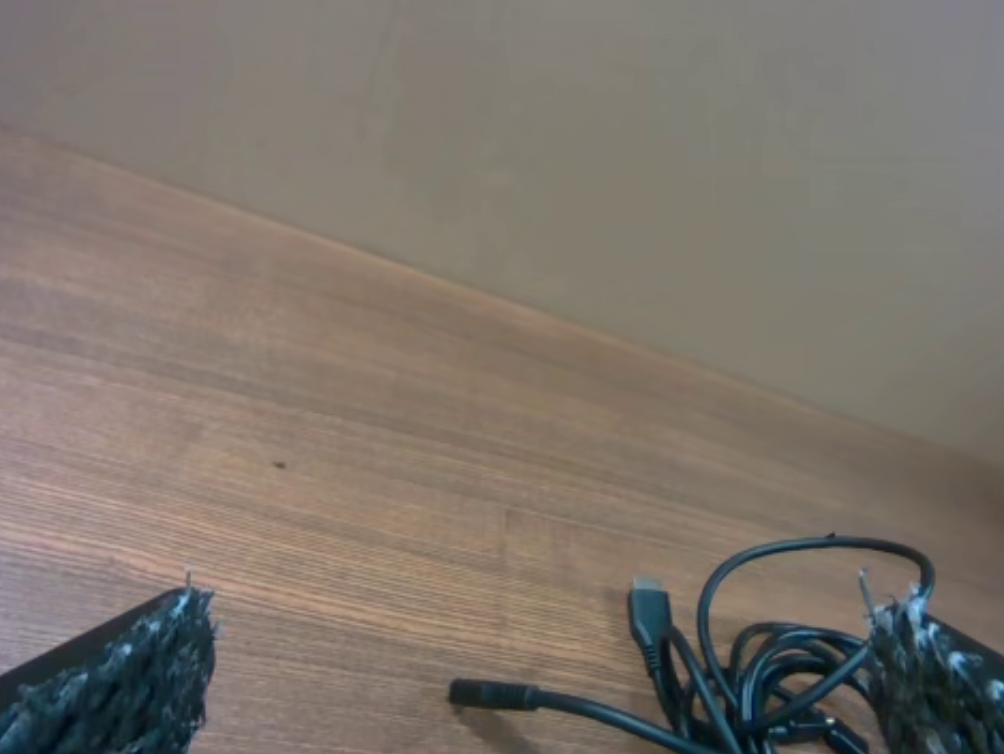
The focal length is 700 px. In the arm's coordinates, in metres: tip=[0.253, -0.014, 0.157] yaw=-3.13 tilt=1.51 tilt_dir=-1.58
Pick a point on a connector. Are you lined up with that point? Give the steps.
Connector: pixel (647, 598)
Spot straight below the gripper: below the image
Error right in the image ≈ 0.114 m
Error up in the image ≈ 0.186 m
Image right, in the arm's axes = (cos(yaw), sin(yaw)) = (cos(-3.13), sin(-3.13)) = (-1.000, -0.012)
Image up, in the arm's axes = (-sin(yaw), cos(yaw)) = (0.012, -1.000)
Move = error right × image right + error up × image up = 0.114 × (-1.000, -0.012) + 0.186 × (0.012, -1.000) = (-0.112, -0.187) m
Target = tip + move = (0.253, -0.014) + (-0.112, -0.187) = (0.141, -0.201) m
Distance to move = √((-0.112)² + (-0.187)²) = 0.218 m
Lined up (within 0.02 m)? 0.218 ≥ 0.02, so no
